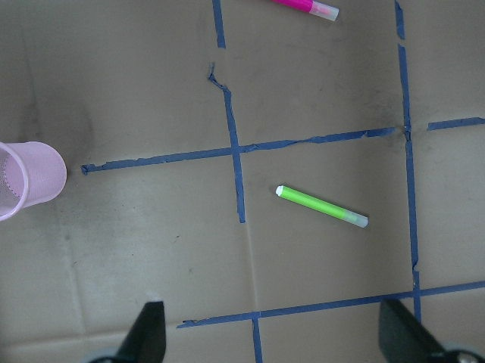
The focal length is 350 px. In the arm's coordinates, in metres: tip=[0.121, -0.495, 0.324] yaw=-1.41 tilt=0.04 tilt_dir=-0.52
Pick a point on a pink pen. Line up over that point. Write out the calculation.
Pink pen: pixel (319, 11)
Spot straight below the gripper: (248, 208)
Error right in the picture ≈ 0.095 m
Error up in the picture ≈ 0.257 m
Picture right, in the arm's axes = (cos(yaw), sin(yaw)) = (cos(-1.41), sin(-1.41)) = (0.160, -0.987)
Picture up, in the arm's axes = (-sin(yaw), cos(yaw)) = (0.987, 0.160)
Move = error right × picture right + error up × picture up = 0.095 × (0.160, -0.987) + 0.257 × (0.987, 0.160) = (0.269, -0.053) m
Goal = tip + move = (0.121, -0.495) + (0.269, -0.053) = (0.390, -0.548) m
Length of the move = √(0.269² + (-0.053)²) = 0.274 m
Lined up already (within 0.02 m)? 0.274 ≥ 0.02, so no
